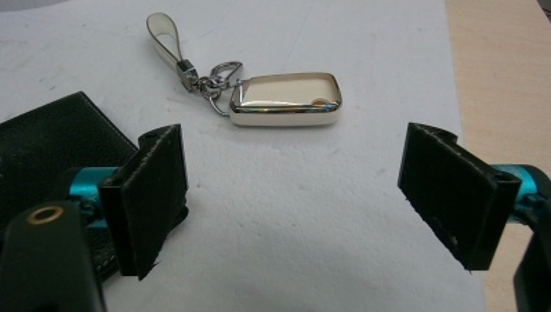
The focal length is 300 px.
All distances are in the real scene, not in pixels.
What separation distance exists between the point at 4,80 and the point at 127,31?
0.316ft

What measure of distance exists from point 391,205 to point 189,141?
0.381 ft

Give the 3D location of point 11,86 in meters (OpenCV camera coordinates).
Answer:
(-0.184, -0.049, 0.203)

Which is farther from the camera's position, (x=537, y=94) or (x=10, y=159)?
(x=537, y=94)

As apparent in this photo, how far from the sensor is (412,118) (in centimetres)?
19.3

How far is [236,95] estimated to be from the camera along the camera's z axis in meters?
0.183

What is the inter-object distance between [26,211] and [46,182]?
8.4 cm

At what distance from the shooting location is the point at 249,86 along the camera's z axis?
18.9 centimetres

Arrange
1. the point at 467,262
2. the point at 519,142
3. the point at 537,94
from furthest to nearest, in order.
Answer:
the point at 537,94 > the point at 519,142 > the point at 467,262

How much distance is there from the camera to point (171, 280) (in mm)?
126

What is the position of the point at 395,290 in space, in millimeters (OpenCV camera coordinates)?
(51, 57, 126)

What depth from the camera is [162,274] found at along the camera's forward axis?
5.05 inches

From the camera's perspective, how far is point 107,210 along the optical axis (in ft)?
0.227

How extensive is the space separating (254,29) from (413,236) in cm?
20.4

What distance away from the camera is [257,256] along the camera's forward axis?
13.4 centimetres

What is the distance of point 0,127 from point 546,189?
8.99 inches

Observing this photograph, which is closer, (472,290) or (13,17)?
(472,290)

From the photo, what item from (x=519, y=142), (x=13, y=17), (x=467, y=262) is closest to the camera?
(x=467, y=262)

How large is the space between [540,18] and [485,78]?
5.88 inches

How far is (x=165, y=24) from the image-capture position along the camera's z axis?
25.9 cm

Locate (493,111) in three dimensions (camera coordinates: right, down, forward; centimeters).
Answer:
(15.9, -3.3, 22.1)

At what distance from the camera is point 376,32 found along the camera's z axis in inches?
10.20

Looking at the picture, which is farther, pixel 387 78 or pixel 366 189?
pixel 387 78
